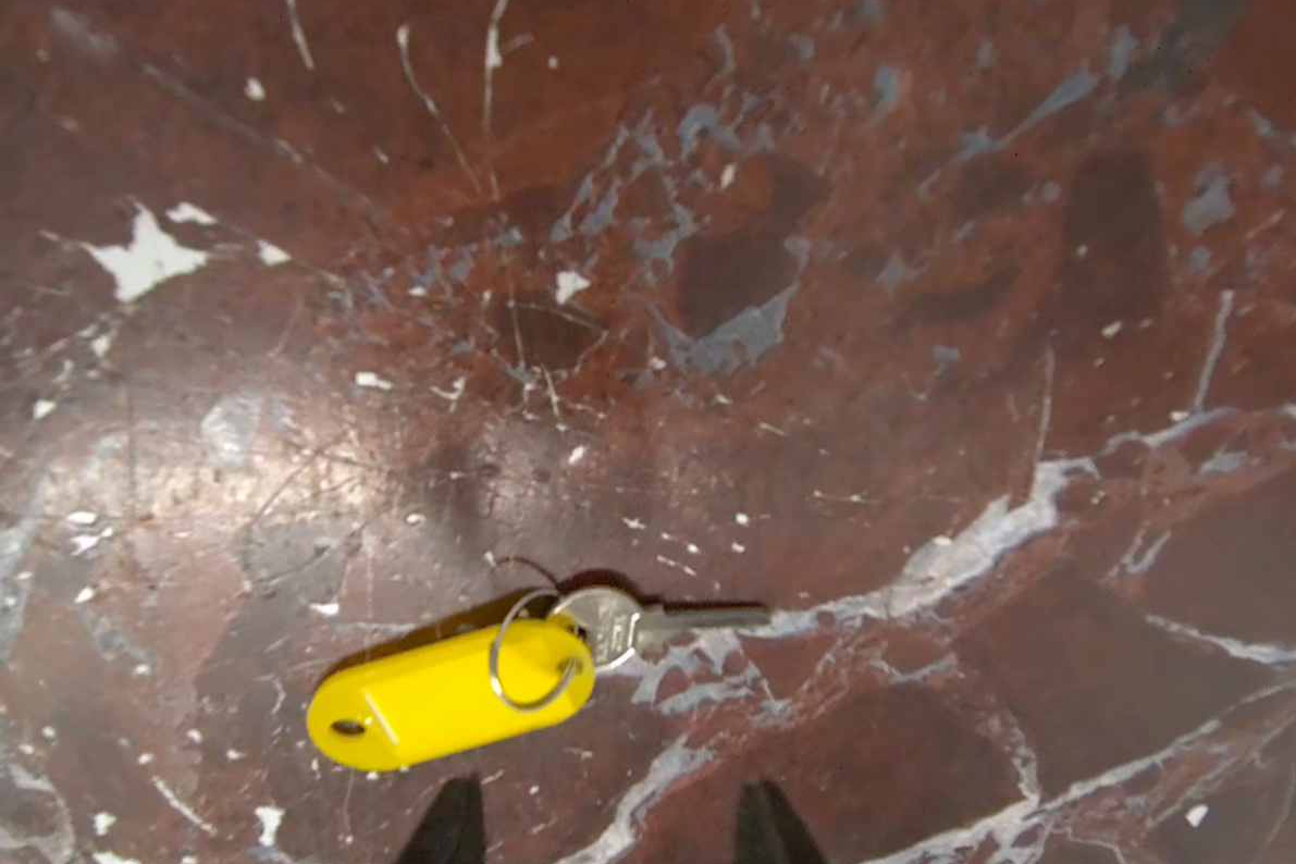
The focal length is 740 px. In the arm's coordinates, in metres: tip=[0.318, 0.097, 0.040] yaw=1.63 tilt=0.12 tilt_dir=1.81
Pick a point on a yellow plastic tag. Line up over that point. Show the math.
Yellow plastic tag: at (412, 707)
Where the gripper would land: (570, 644)
Offset right in the image ≈ -0.026 m
Offset up in the image ≈ -0.009 m
Image right, in the arm's axes = (cos(yaw), sin(yaw)) = (cos(1.63), sin(1.63)) = (-0.059, 0.998)
Image up, in the arm's axes = (-sin(yaw), cos(yaw)) = (-0.998, -0.059)
Move = offset right · image right + offset up · image up = -0.026 · (-0.059, 0.998) + (-0.009) · (-0.998, -0.059) = (0.011, -0.025) m
Goal = tip + move = (0.318, 0.097) + (0.011, -0.025) = (0.329, 0.072) m
Length of the move = √(0.011² + (-0.025)²) = 0.027 m
Lined up to begin with (within 0.02 m)? 0.027 ≥ 0.02, so no
